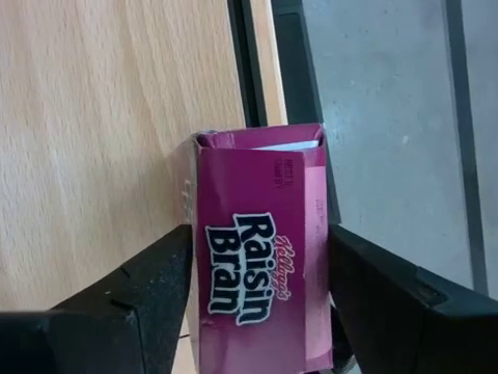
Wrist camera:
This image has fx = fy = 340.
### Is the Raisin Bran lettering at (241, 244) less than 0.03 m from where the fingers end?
yes

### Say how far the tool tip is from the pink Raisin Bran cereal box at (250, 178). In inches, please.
1.1 in.

